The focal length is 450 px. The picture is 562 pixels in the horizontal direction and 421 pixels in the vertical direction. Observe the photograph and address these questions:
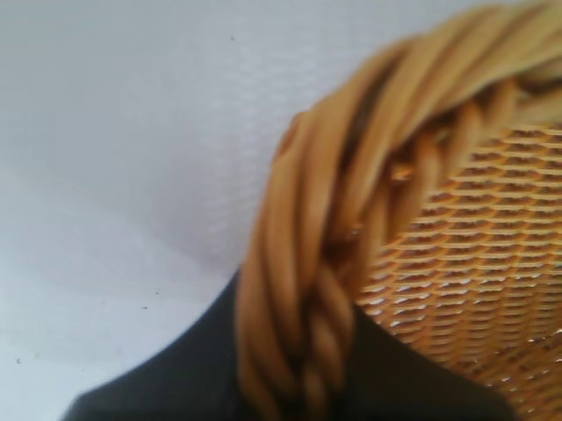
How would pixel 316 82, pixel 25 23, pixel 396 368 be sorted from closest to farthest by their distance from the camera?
pixel 396 368 < pixel 25 23 < pixel 316 82

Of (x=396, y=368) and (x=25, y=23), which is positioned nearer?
(x=396, y=368)

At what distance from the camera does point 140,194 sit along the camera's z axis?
0.21 metres

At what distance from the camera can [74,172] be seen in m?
0.20

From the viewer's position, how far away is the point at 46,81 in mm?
182

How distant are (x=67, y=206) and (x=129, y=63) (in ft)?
0.22

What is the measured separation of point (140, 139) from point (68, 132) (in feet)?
0.09

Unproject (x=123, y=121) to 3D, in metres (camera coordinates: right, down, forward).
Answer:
(-0.068, -0.032, 0.195)

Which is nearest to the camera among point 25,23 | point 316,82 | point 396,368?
point 396,368

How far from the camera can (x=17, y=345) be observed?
211 millimetres

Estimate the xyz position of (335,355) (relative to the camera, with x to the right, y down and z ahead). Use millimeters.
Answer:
(8, 26, 76)

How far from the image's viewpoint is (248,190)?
220 mm

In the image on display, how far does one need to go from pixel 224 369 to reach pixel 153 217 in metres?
0.15

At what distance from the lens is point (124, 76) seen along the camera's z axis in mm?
190

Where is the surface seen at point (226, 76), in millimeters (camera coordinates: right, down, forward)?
(-26, -53, 201)

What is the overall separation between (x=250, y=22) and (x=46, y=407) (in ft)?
0.67

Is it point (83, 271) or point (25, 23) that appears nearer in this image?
point (25, 23)

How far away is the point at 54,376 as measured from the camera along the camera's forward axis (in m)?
0.22

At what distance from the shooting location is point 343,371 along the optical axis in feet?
0.23

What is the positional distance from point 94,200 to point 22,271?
1.71 inches

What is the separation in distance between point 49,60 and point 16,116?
0.084 ft

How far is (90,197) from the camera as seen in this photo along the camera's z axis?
0.20 m
